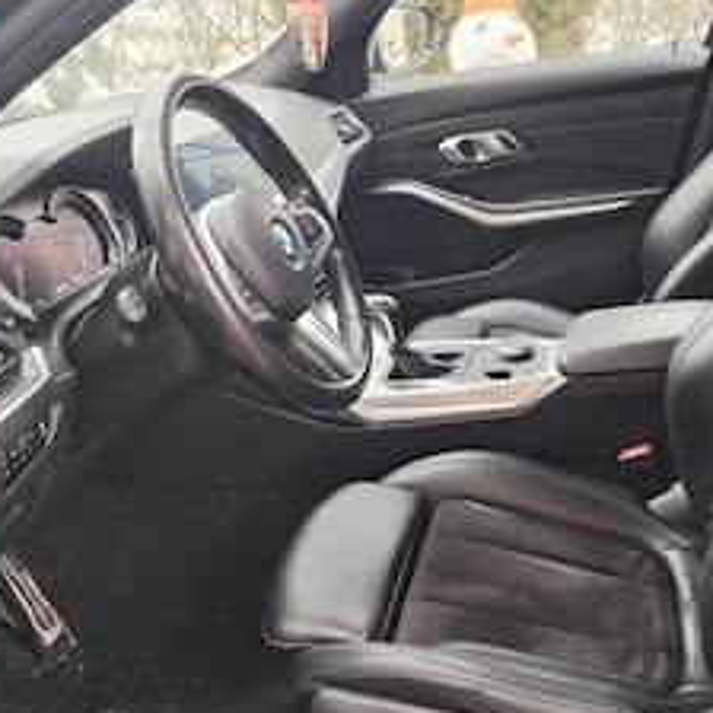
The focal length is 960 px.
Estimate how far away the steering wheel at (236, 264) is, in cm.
99.3
